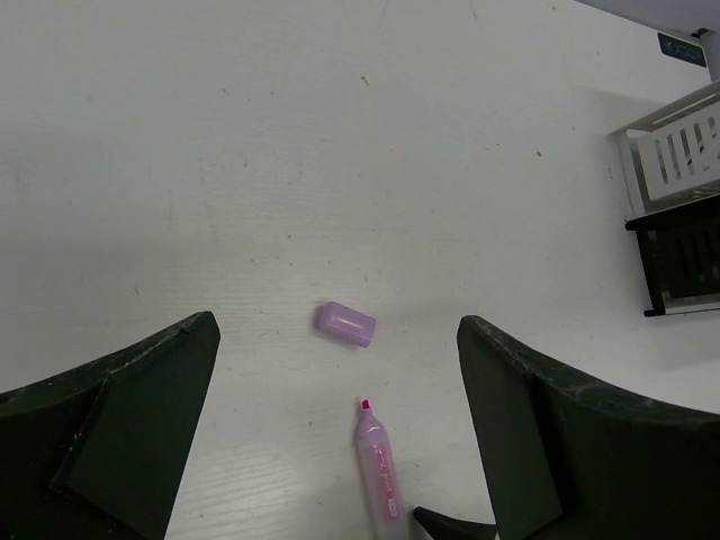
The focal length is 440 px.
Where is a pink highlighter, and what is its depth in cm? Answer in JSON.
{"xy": [371, 433], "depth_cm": 32.0}
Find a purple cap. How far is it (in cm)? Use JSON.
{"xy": [341, 321], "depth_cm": 32.2}
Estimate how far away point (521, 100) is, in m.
0.47
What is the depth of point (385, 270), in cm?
36.2
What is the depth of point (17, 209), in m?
0.27
